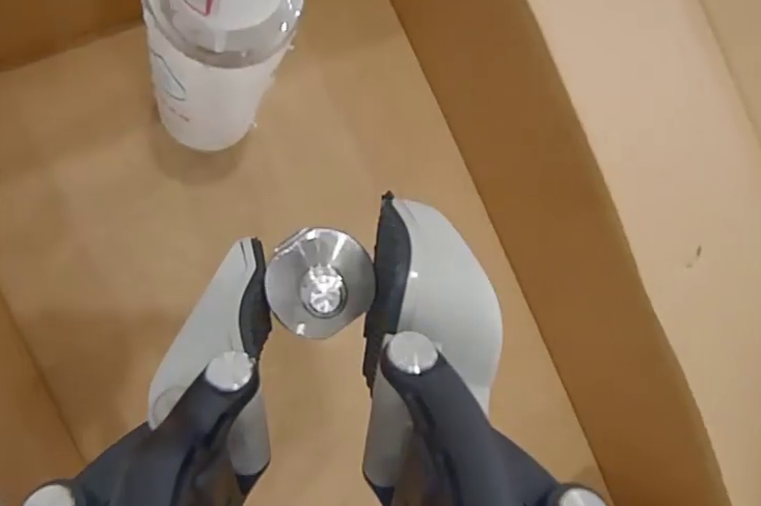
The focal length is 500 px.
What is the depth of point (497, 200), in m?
0.23
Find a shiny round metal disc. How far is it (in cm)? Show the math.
Location: (320, 274)
Edges: (273, 313), (364, 249)
Size in the image = sqrt((364 - 273)**2 + (313 - 249)**2) = 111 px
Actual size ~ 2.6 cm
Distance from the camera = focal length * actual size / size in the image = 500 * 2.6 / 111 = 11.7 cm
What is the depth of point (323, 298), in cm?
11.5
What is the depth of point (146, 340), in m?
0.19
